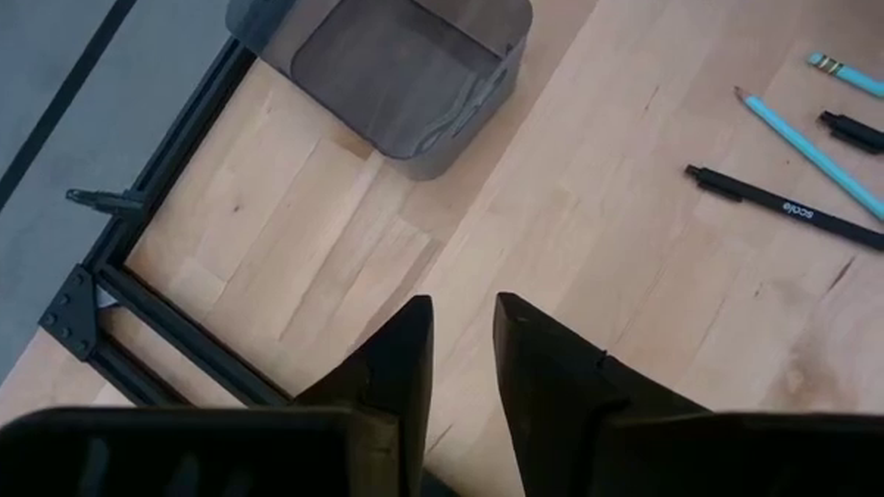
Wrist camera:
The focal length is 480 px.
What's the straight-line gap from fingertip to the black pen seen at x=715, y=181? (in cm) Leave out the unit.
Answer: 30
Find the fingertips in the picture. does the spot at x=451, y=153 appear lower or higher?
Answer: higher
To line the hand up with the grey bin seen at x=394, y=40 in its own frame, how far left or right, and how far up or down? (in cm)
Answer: 3 to the left and 7 up
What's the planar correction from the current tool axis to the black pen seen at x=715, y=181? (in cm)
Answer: 20 to the right and 2 down
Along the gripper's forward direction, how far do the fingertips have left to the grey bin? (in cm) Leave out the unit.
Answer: 34
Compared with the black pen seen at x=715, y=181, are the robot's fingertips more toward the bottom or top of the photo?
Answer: bottom
